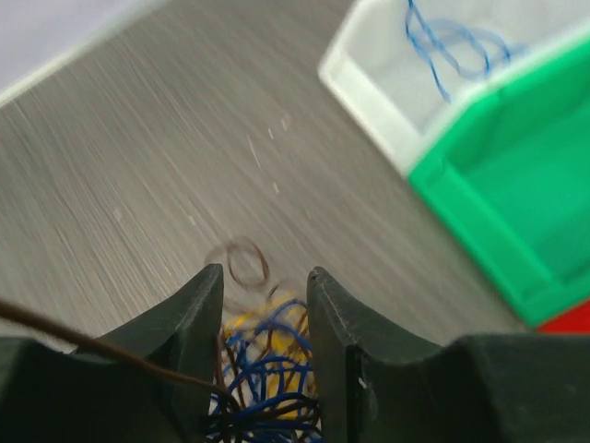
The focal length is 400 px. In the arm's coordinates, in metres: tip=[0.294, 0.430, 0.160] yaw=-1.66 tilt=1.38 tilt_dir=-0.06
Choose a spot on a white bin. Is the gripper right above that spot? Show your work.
White bin: pixel (532, 20)
Going straight down, the gripper lands at: (298, 351)
Gap right in the image ≈ 0.202 m
Gap up in the image ≈ 0.243 m
Image right, in the arm's axes = (cos(yaw), sin(yaw)) = (cos(-1.66), sin(-1.66)) = (-0.089, -0.996)
Image up, in the arm's axes = (-sin(yaw), cos(yaw)) = (0.996, -0.089)
Move = gap right * image right + gap up * image up = 0.202 * (-0.089, -0.996) + 0.243 * (0.996, -0.089) = (0.224, -0.223) m
Goal = tip + move = (0.294, 0.430) + (0.224, -0.223) = (0.518, 0.207) m
Length of the move = sqrt(0.224^2 + (-0.223)^2) = 0.316 m
Lined up (within 0.02 m)? 0.316 >= 0.02, so no
